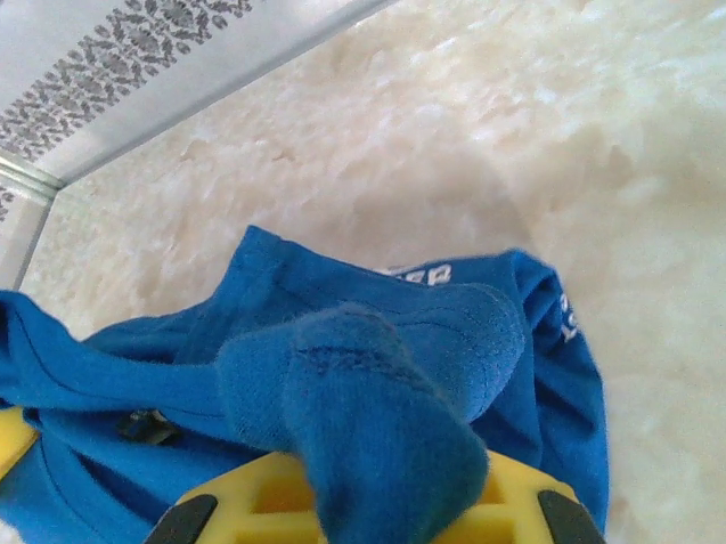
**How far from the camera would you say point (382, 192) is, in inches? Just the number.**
11.2

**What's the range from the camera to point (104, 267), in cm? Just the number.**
48.5

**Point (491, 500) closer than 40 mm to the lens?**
nope

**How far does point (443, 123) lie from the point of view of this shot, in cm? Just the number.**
27.6

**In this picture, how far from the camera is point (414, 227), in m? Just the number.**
0.259

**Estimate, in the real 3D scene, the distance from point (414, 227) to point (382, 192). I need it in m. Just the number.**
0.039

